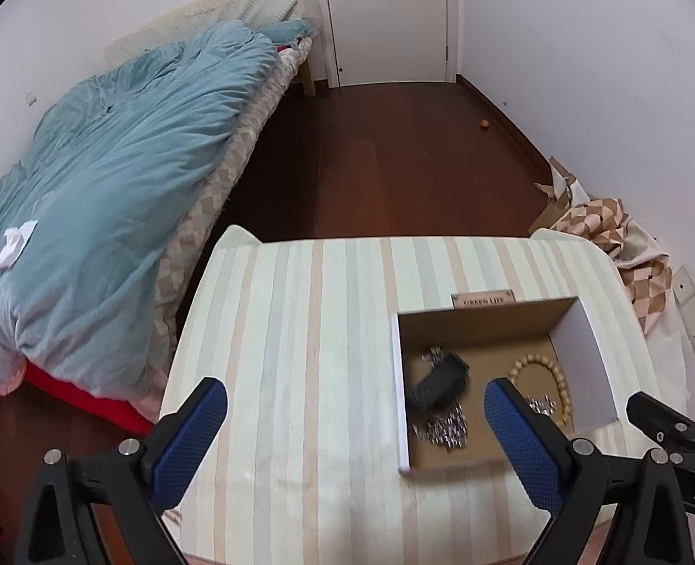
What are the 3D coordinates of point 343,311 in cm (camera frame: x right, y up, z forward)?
(-0.4, -3.1, 33.6)

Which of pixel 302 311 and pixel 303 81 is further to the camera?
pixel 303 81

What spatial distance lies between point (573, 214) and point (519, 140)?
0.903 meters

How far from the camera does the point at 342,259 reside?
38.0 centimetres

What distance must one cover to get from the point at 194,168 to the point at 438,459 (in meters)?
0.523

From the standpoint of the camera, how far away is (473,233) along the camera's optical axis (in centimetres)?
101.3

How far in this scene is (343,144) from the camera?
1.436 m

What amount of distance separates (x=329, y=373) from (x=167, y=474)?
0.240m

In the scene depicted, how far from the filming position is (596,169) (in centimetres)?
79.0

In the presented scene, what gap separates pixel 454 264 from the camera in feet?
1.176

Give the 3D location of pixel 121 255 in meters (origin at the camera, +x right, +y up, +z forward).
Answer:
(-0.268, 0.033, 0.304)

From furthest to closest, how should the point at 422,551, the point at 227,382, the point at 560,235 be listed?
the point at 560,235, the point at 227,382, the point at 422,551

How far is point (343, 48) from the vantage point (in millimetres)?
1761

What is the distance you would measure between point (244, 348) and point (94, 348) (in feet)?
0.601

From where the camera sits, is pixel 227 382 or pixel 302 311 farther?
pixel 302 311

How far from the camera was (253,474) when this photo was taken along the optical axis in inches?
9.47

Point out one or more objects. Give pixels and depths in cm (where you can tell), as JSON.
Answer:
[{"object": "black band", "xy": [436, 389]}, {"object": "open cardboard box", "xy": [400, 392], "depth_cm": 20.7}, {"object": "silver chain", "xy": [445, 429]}, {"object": "blue quilt", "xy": [93, 195], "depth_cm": 30.6}, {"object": "wooden bead bracelet", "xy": [542, 376]}]

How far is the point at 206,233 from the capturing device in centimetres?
51.5
